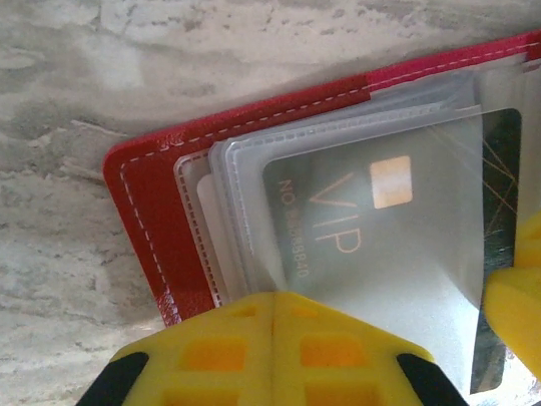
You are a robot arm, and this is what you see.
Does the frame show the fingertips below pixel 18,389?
No

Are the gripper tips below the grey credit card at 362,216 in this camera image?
Yes

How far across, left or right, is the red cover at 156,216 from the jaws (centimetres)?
Left: 2.4 centimetres

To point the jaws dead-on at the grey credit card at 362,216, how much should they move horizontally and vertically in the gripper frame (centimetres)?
Right: 2.0 centimetres and up: 2.3 centimetres

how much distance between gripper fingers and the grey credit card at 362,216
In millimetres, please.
Around 32 millimetres

